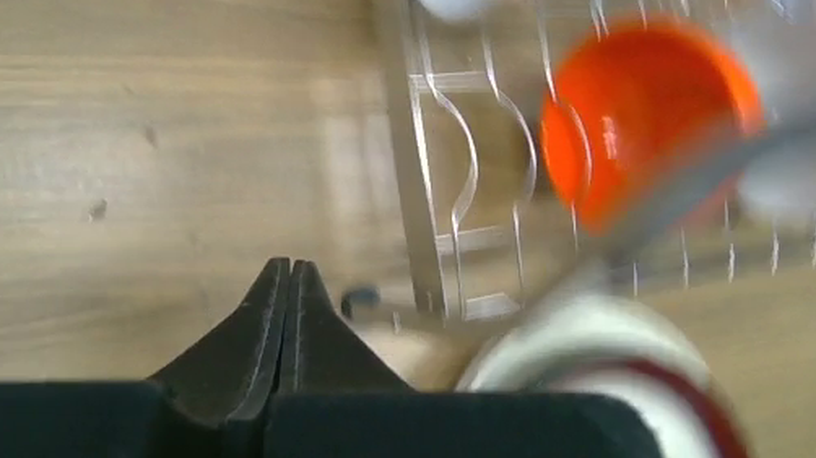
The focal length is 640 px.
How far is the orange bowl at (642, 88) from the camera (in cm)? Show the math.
True span ~ 11.0 cm
Edge pixels: (546, 165), (727, 49)
Apparent span = sqrt((727 - 546)**2 + (165 - 49)**2) = 215 px
Distance from the camera = focal length * true span / apparent span = 640 * 11.0 / 215 = 32.7 cm
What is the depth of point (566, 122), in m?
0.358
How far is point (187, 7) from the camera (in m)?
0.338
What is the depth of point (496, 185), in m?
0.390
